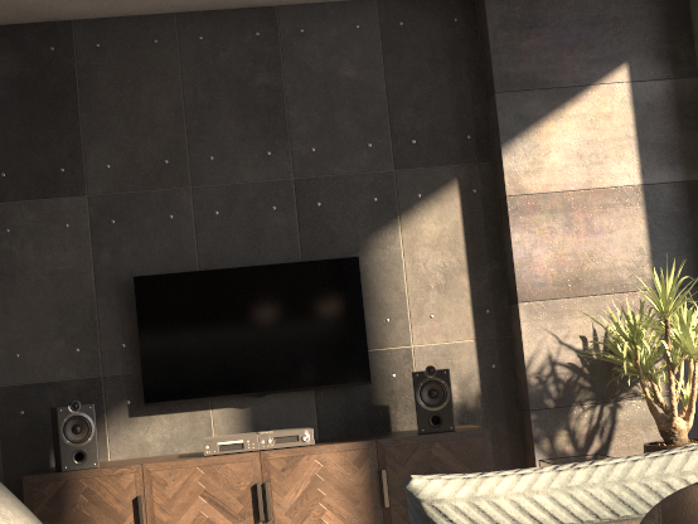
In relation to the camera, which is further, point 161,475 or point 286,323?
point 286,323

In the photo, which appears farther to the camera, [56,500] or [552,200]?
[552,200]

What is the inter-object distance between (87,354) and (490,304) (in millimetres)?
2303

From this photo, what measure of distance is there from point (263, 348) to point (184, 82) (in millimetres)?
1588

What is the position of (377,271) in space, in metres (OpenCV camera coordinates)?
(0.16, 0.05, 6.37)

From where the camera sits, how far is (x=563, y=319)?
6.26 meters

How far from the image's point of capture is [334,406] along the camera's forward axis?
6.26m

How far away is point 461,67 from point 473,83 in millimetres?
116

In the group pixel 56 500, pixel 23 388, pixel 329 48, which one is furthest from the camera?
pixel 329 48

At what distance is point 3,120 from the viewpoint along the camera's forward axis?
6.22 meters

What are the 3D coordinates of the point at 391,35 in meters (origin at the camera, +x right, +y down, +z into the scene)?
(0.24, -1.31, 6.52)

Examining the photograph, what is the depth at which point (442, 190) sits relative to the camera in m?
6.46

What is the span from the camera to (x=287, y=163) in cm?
638

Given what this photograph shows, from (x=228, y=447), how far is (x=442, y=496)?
13.5 feet

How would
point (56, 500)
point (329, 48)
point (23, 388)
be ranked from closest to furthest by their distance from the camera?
point (56, 500)
point (23, 388)
point (329, 48)

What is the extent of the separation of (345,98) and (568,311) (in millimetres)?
1756

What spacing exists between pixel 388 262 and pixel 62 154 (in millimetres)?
1946

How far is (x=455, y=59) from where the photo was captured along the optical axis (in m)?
6.55

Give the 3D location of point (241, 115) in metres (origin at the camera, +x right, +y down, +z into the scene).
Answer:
(-0.62, -0.84, 6.37)

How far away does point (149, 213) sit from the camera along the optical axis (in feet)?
20.5

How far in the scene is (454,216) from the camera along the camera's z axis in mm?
6450

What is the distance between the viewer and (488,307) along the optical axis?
642 cm

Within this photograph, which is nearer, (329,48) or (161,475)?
(161,475)
